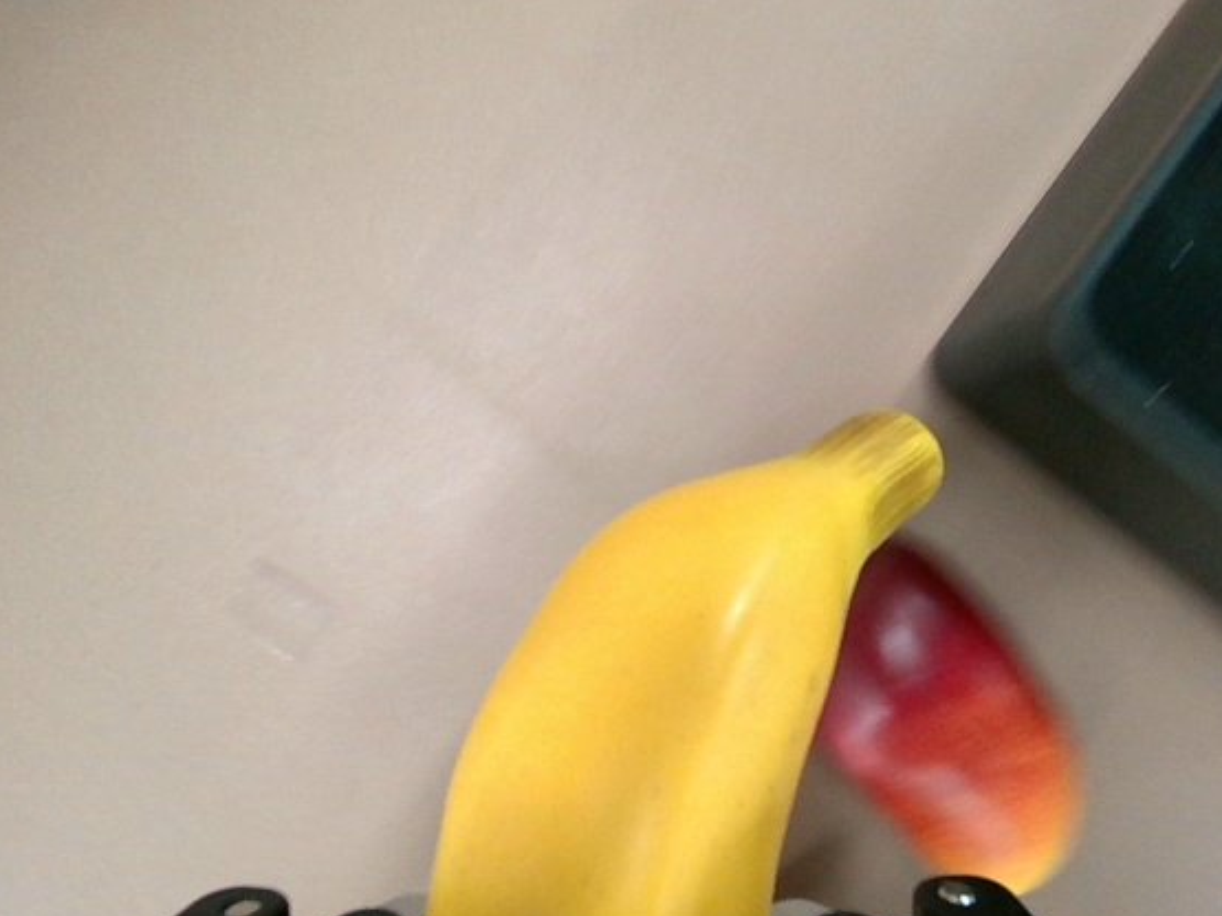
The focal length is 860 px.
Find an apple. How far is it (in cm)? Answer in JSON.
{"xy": [939, 721], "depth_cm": 23.5}
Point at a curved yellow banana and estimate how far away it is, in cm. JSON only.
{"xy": [635, 751], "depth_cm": 10.4}
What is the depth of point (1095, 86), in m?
0.281
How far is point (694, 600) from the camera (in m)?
0.113
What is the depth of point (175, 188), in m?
0.259
